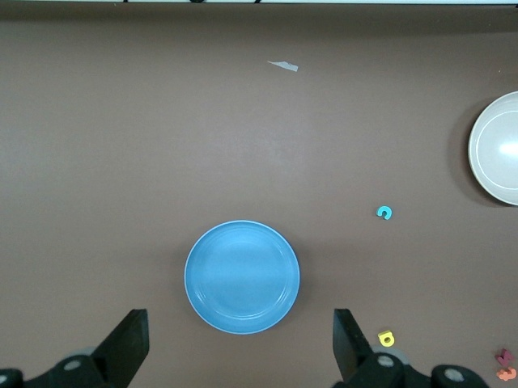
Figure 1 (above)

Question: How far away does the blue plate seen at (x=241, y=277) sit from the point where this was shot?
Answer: 55.4cm.

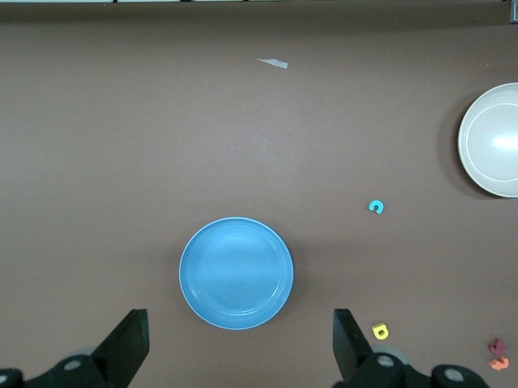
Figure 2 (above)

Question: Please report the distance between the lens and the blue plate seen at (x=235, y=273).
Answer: 56.0cm.

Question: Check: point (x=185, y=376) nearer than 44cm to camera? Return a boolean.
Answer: False

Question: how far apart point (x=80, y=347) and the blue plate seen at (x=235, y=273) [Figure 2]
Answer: 32.1cm.

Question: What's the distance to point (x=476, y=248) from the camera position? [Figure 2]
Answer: 56.5cm.

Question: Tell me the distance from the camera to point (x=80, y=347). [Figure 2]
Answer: 57.1cm.

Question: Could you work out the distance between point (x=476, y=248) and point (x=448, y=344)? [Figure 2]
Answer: 18.4cm.

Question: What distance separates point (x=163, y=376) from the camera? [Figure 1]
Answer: 56.5cm.

